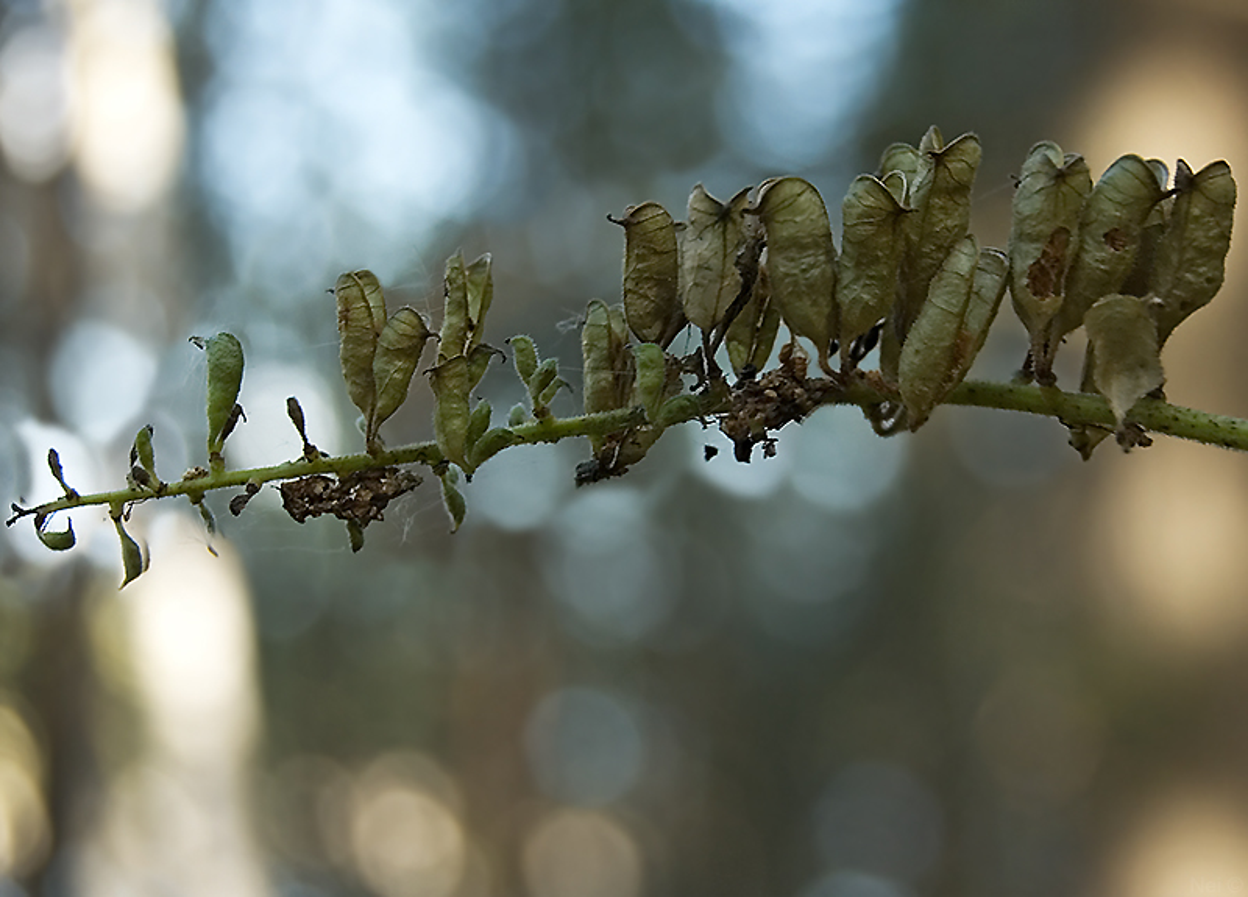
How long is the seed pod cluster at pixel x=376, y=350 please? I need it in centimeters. 1.5 centimetres
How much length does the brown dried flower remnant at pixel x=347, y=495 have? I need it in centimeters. 1.1 centimetres
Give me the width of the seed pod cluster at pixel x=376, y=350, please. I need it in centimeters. 0.7 centimetres
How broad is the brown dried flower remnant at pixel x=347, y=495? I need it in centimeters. 0.4 centimetres
